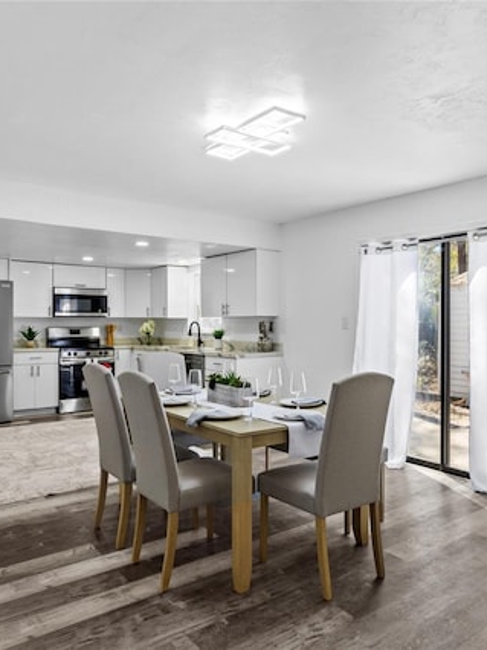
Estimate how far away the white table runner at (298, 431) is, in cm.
283.6
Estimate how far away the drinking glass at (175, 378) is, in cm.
375.6
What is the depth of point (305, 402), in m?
3.332
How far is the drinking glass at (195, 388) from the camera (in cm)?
355.8
